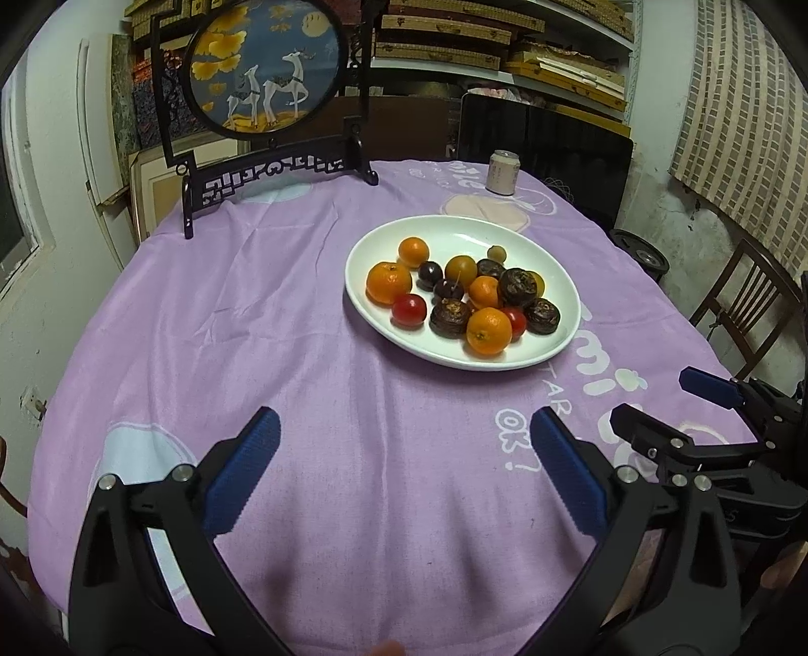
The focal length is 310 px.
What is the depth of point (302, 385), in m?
0.241
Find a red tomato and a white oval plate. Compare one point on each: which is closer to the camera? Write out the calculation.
Red tomato: at (408, 308), depth: about 27.9 cm
White oval plate: at (447, 235), depth: about 40.8 cm
Comparison: 27.9 < 40.8
Closer: red tomato
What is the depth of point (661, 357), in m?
0.283
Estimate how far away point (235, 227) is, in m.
0.419
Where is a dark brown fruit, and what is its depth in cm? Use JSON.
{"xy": [543, 315], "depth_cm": 28.8}
